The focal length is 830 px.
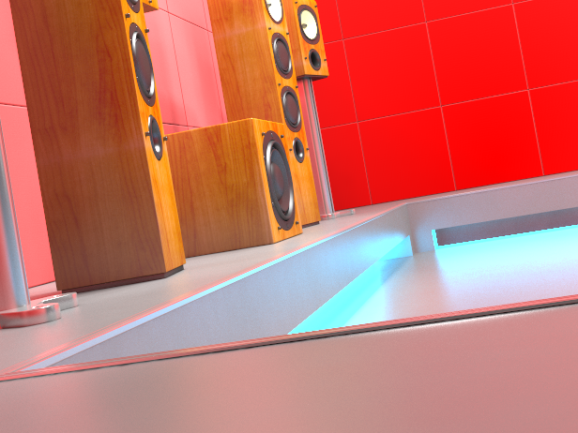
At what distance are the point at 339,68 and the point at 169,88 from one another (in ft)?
5.60

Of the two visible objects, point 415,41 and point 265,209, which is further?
point 415,41

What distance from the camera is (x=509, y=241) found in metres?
3.84

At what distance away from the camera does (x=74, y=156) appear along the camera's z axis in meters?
1.72

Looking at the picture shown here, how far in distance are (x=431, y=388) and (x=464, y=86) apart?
4.46 meters

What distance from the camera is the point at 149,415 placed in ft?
1.70

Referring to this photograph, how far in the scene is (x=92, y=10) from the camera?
1.71m

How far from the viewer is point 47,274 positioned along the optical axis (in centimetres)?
234

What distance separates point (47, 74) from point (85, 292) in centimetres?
45

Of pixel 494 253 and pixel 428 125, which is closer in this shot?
pixel 494 253

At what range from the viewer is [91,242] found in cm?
172

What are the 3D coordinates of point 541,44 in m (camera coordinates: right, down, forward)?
(1.43, -0.97, 4.62)

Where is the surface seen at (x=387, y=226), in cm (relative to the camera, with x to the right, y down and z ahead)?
(39, 4, 329)

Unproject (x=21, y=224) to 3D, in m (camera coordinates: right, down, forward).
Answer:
(-0.71, 0.02, 2.25)

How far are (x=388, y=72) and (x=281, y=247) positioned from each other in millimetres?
2977

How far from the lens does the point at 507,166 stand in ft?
15.5

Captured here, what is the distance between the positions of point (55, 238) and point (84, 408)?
3.95 feet

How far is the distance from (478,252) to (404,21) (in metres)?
1.79

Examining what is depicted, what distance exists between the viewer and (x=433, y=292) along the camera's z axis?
2.61 meters

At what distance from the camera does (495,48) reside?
4683 millimetres

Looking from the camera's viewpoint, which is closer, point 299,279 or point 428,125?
point 299,279

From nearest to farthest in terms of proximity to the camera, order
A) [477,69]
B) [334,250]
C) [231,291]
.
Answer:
[231,291], [334,250], [477,69]

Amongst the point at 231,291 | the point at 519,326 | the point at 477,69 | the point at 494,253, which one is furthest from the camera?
the point at 477,69
